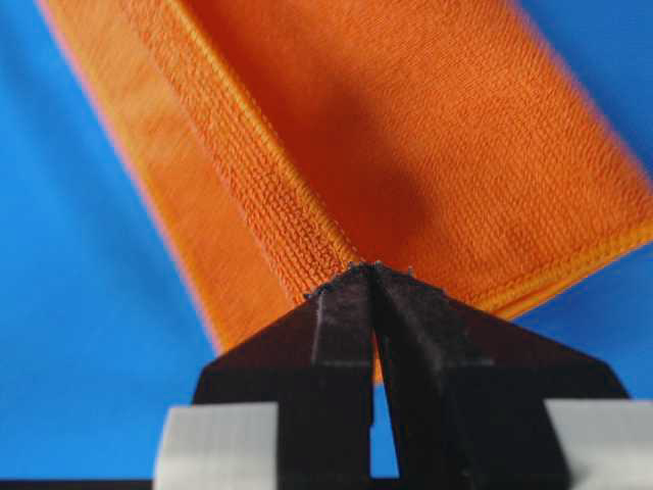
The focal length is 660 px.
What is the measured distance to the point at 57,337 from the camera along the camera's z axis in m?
0.248

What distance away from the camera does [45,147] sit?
0.820ft

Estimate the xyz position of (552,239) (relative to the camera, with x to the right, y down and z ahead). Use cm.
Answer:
(6.6, -0.4, 19.1)

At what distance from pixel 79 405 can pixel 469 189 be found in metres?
0.161

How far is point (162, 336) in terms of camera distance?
0.770 feet

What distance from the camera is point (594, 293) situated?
7.52 inches

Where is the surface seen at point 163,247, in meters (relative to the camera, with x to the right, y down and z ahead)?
(-0.056, -0.002, 0.235)

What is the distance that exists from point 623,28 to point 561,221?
0.056 metres

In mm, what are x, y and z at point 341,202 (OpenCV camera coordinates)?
(6, -16, 206)

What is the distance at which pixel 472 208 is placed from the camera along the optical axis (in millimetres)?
196

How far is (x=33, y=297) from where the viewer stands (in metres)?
0.252

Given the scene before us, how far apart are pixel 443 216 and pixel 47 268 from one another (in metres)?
0.150

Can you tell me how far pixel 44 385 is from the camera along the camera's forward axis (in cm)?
25.0

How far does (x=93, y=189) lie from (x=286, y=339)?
0.558ft

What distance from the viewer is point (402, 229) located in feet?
0.654

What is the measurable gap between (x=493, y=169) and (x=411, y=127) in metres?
0.028

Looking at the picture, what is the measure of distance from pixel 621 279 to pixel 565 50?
0.068 metres

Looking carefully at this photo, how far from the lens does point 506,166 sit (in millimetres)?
195
